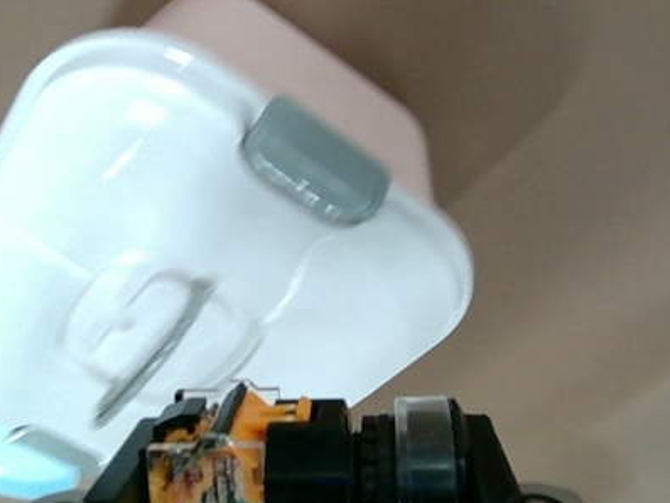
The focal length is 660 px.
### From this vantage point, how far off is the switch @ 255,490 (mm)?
That's 135 millimeters.

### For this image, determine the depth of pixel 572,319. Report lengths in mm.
That's 540 millimeters.

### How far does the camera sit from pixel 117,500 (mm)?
125 millimeters or so.

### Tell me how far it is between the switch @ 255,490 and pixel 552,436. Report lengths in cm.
Looks like 57.5 centimeters.

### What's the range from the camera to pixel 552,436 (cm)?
Maybe 64.6 centimeters.

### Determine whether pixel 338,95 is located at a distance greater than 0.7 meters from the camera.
no

